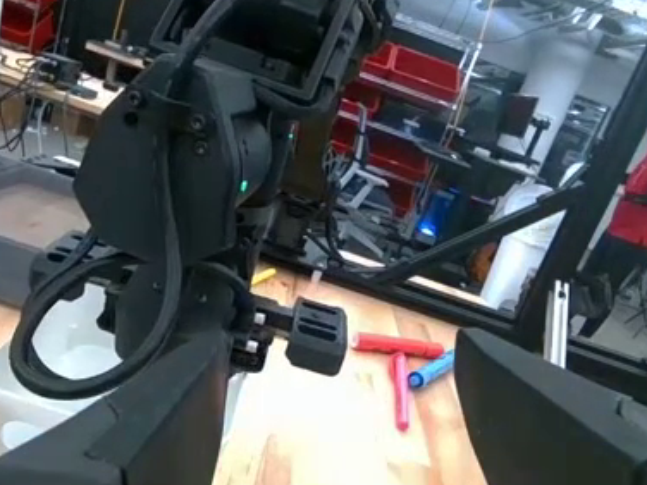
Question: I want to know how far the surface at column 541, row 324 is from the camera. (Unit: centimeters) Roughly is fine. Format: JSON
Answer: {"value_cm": 79}

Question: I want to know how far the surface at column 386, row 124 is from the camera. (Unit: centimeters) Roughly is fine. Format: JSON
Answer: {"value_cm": 457}

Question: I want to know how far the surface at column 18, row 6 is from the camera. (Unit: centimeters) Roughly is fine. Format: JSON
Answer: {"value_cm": 447}

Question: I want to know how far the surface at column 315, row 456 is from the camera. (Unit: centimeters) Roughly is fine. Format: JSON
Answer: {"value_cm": 41}

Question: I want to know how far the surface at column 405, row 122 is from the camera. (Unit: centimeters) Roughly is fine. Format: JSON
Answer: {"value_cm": 460}

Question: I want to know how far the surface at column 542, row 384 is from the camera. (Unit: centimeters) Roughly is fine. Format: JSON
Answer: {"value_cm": 8}

